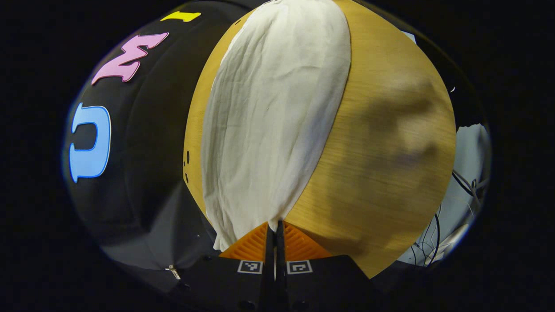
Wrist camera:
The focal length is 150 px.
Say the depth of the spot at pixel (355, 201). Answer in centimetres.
8.3 cm

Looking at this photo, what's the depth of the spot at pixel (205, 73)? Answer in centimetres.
46.2 cm

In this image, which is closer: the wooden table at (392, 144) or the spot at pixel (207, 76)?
the wooden table at (392, 144)

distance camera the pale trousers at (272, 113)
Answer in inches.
5.4 in

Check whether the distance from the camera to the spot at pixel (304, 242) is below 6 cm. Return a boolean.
false

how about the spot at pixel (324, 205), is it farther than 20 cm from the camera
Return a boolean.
false

